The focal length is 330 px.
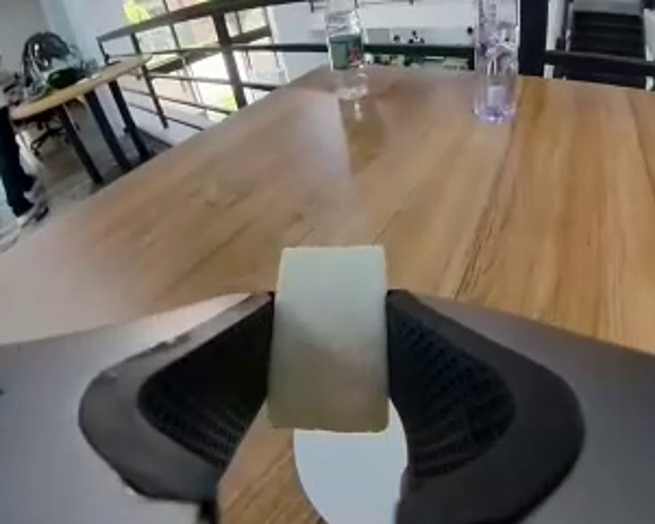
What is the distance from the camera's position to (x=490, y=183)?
32.7cm

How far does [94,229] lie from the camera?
41.2 cm

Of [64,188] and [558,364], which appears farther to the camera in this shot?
[64,188]

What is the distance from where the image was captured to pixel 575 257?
0.245 m

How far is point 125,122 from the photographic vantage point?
1966 millimetres

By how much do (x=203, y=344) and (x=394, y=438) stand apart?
0.149 meters

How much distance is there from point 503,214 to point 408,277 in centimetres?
11.7

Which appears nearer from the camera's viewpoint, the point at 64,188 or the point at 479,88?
the point at 479,88

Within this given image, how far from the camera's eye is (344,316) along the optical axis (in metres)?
0.104

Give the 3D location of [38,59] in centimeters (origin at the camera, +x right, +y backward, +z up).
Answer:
(-184.1, -137.7, 106.7)

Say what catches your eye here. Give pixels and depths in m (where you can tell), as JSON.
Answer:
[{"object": "food", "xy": [327, 340], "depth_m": 0.103}, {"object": "plate", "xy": [355, 488]}]

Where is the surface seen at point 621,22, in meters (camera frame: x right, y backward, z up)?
(4.304, -2.832, 2.958)

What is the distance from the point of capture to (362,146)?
42.9cm

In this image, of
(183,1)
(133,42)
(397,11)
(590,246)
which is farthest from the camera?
(397,11)

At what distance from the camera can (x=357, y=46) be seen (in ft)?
1.529

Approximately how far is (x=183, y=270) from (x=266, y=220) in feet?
0.337

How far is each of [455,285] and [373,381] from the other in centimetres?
18.4

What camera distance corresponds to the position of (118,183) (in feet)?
1.591
